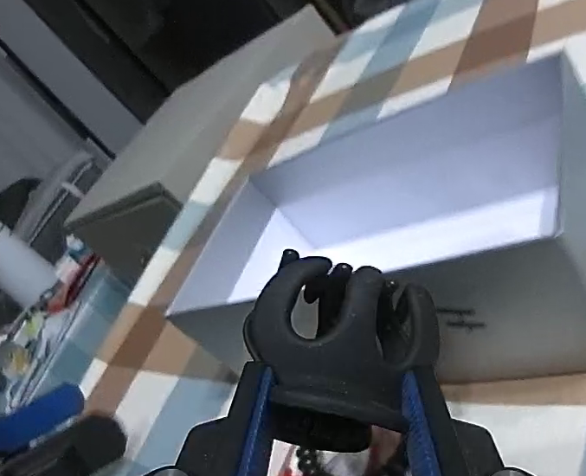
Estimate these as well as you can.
Ranking the spot at (415, 231) and the spot at (534, 389) by depth, the farther comes out as the spot at (415, 231).
Judging by eye, the spot at (519, 423) is 15.7 cm from the camera.
The spot at (192, 474) lies at a distance from the spot at (348, 390) of about 4.7 cm.
Of the spot at (348, 390) and the spot at (95, 337), the camera is farther from the spot at (95, 337).
The distance between the lens and the spot at (192, 474) is 8.0 cm.
Relative to the camera, the spot at (242, 33) sits at a depth of 212.2 cm.
